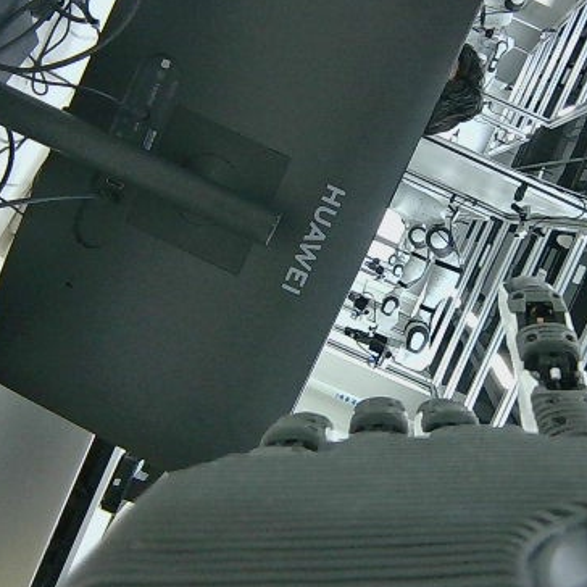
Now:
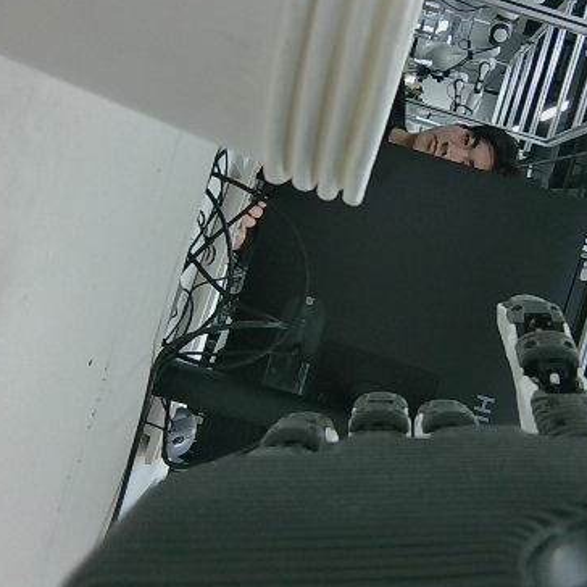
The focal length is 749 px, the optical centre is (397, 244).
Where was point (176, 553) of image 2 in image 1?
on the gripper
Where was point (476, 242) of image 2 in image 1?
[348, 20]
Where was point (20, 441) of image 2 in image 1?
out of view
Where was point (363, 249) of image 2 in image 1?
[228, 14]
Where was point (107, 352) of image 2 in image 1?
out of view
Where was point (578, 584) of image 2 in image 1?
on the gripper
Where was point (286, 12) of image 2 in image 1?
out of view
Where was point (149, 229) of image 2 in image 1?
out of view
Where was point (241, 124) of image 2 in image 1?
out of view
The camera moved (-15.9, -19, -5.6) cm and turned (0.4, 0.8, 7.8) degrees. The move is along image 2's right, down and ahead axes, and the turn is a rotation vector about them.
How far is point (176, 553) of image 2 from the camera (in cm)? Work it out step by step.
Match in image 1: it moves with the camera, so can't triangulate
Depth ≈ 8.4 cm
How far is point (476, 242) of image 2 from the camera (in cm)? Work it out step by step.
Match in image 1: (348, 20)
Lens distortion: small
Without the rotation = (348, 20) rotated by (-0.4, -0.8, -7.8) degrees = (308, 35)
Parallax in y = 35 − 242 = -207 px
Pixels from centre = 35 − 244 = -209 px
Depth = (focal length × move down − pixels from centre × move ahead) / parallax = (749 × (-19) − (-209) × (-5.6)) / (-207) = (-14231 − 1170.4) / (-207) = -15401.4 / (-207) = 74.4 cm
